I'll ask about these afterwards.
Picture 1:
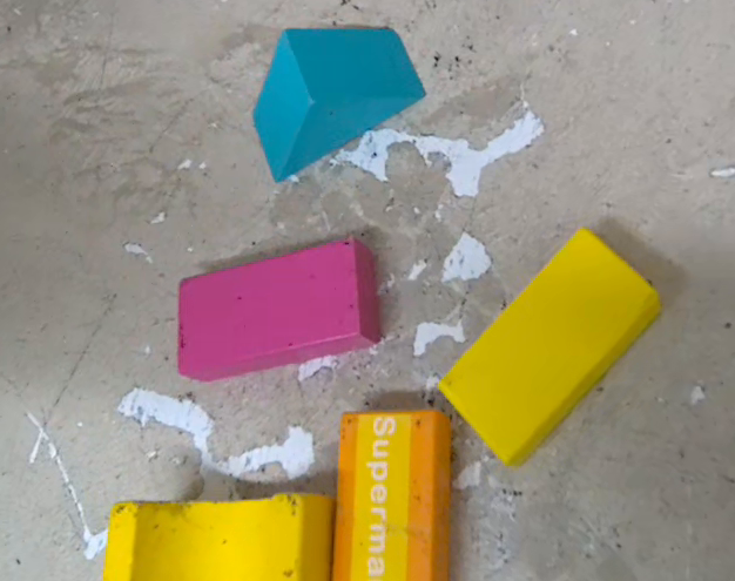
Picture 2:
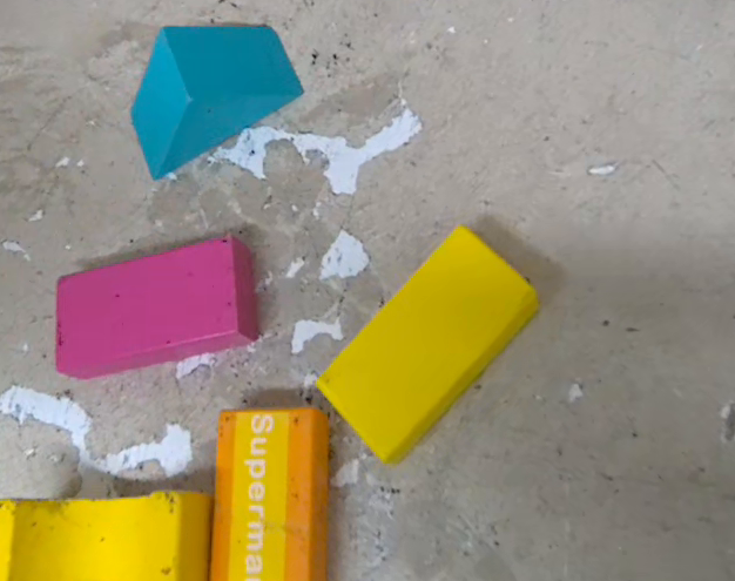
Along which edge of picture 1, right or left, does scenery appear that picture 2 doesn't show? Left.
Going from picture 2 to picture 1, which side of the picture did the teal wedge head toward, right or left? Right.
